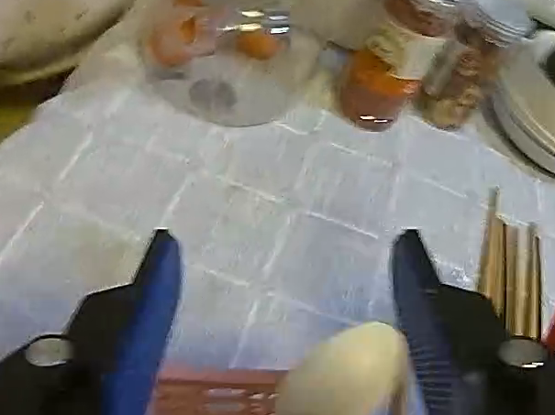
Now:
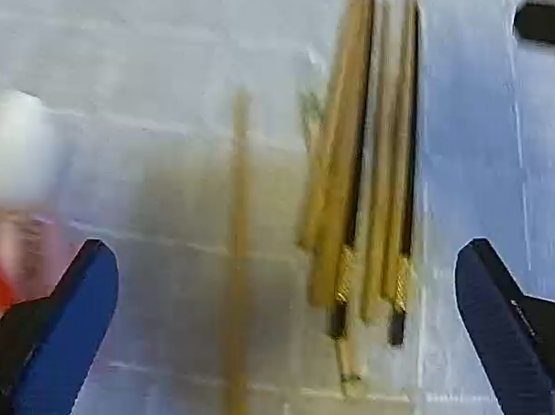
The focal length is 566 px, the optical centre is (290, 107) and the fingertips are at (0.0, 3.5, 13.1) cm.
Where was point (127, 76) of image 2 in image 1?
[294, 256]
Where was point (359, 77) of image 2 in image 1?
[499, 297]
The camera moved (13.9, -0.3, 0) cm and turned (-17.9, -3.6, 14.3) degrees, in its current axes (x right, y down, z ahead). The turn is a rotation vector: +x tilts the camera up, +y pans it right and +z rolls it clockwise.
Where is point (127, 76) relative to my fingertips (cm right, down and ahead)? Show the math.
Match in image 1: (294, 256)
Lens distortion: small
Without the rotation = (294, 256) rotated by (17.9, 3.6, -14.3) degrees = (343, 68)
Parallax in x = 343 - 127 = 216 px
Pixels from centre = 343 - 290 = 53 px
Depth = (focal length × move right - pixels from centre × move ahead) / parallax = (566 × 13.9 - 53 × 0) / 216 = (7867.4 - 0) / 216 = 7867.4 / 216 = 36.4 cm
Right of the camera ≈ -10.7 cm
Down from the camera ≈ -2.1 cm
Offset = (right, down, depth) - fingertips = (-10.7, -2.1, 36.4) - (0.0, 3.5, 13.1) = (-10.7, -5.6, 23.3) cm
Between the fingers? no
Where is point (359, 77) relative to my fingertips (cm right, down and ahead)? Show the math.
Match in image 1: (499, 297)
Lens distortion: too large to triangulate
Depth by eye ≈ 37.5 cm
Right of the camera = (x - centre x) × depth / focal length = (359 - 290) × 37.5 / 566 = 4.6 cm
Down from the camera = (y - centre y) × depth / focal length = (77 - 107) × 37.5 / 566 = -2.0 cm
Offset = (right, down, depth) - fingertips = (4.6, -2.0, 37.5) - (0.0, 3.5, 13.1) = (4.6, -5.5, 24.4) cm
Between the fingers? no
